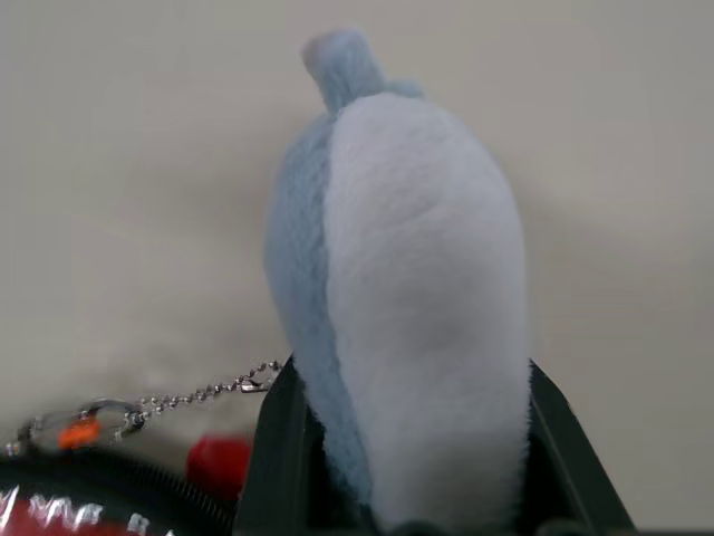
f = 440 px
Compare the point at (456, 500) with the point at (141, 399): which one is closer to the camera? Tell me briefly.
It's the point at (456, 500).

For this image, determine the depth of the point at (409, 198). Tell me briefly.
Close to 6.0 centimetres.

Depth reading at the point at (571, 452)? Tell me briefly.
About 6.1 centimetres from the camera.

